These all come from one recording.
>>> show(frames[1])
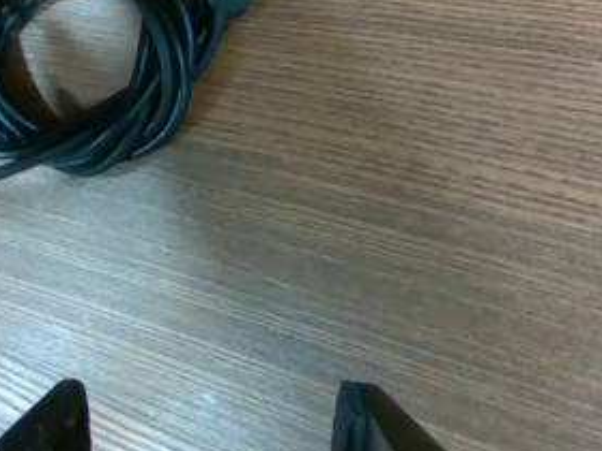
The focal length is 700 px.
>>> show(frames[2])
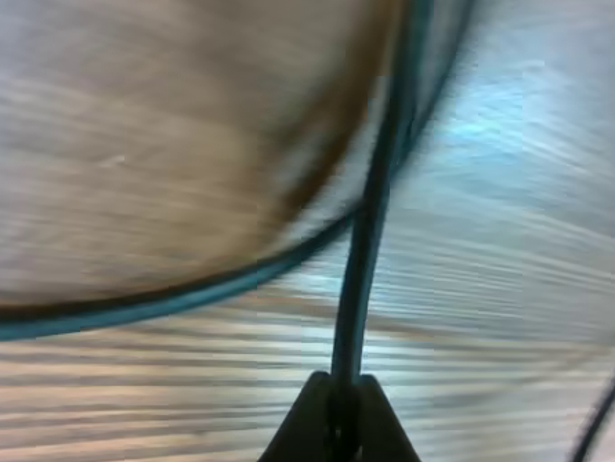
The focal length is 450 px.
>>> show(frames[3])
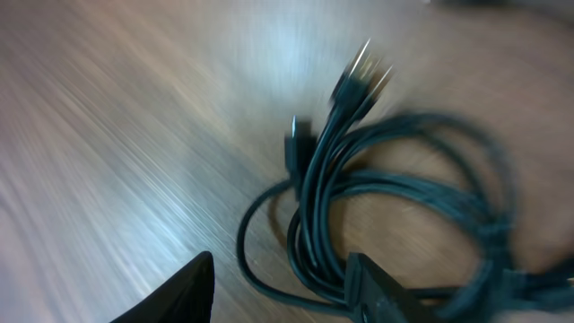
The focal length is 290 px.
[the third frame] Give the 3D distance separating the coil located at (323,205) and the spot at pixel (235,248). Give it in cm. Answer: About 8 cm, straight-line.
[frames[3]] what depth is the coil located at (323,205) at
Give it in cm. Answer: I'd say 18 cm.
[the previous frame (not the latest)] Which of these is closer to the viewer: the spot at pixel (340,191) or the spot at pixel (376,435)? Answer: That's the spot at pixel (376,435).
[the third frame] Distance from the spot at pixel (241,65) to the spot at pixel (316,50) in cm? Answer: Close to 6 cm.
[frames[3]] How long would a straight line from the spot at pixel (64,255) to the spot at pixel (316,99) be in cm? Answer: Looks like 29 cm.
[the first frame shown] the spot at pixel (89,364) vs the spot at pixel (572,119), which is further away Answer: The spot at pixel (89,364) lies farther out.
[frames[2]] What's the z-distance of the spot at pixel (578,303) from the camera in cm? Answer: Its depth is about 16 cm.
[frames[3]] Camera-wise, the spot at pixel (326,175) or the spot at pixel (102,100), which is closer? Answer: That's the spot at pixel (326,175).
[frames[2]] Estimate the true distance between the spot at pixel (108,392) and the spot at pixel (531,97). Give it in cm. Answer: It's about 13 cm.
